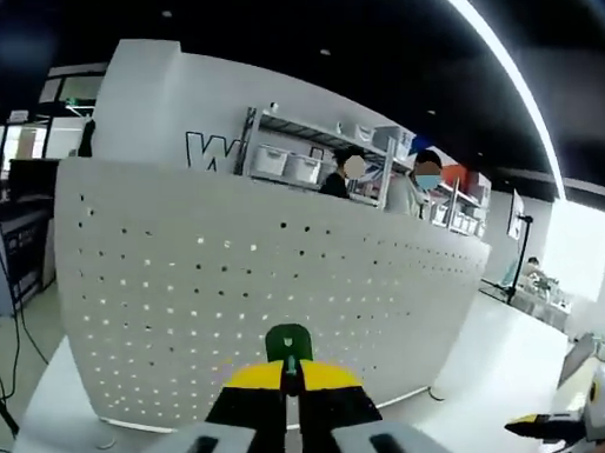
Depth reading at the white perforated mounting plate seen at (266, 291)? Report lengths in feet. about 0.8 feet
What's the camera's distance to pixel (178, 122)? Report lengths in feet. about 7.4 feet
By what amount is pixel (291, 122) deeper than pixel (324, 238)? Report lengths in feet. about 6.6 feet
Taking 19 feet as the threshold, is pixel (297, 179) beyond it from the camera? no
